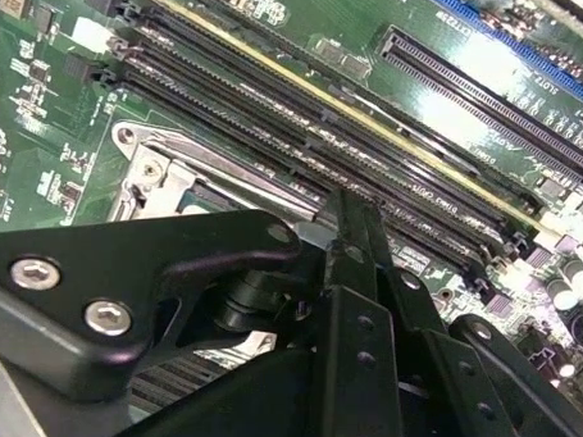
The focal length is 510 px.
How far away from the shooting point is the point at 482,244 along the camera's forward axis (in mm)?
173

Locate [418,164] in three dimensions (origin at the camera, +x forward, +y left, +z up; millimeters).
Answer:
(167, -42, 18)

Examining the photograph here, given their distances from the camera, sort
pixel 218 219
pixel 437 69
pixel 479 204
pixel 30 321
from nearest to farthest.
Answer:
pixel 30 321 → pixel 218 219 → pixel 437 69 → pixel 479 204

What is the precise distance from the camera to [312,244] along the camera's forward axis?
0.417 ft

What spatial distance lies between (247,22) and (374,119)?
0.048 m

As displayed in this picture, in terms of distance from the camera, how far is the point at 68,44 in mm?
165

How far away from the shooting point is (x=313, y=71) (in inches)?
6.23

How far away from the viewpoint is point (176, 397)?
0.217 meters

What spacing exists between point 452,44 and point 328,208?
62 mm

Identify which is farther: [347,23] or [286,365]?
[347,23]

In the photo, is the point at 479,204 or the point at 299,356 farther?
the point at 479,204

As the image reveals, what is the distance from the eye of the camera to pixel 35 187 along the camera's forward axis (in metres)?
0.186

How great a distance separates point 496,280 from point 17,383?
5.68 inches

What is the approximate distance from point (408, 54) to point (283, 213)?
0.216 feet

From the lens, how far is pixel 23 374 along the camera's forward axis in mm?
69

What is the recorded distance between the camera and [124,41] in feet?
0.489

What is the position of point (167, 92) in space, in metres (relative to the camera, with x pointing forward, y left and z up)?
(0.163, 0.039, 0.039)

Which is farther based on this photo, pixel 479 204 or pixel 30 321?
pixel 479 204

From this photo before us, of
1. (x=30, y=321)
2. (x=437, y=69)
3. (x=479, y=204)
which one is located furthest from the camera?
(x=479, y=204)

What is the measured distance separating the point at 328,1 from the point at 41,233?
0.359ft

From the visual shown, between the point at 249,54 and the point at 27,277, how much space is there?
0.107 metres

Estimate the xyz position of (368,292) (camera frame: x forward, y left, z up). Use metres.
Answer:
(0.107, -0.017, -0.016)

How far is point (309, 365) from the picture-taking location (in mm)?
84
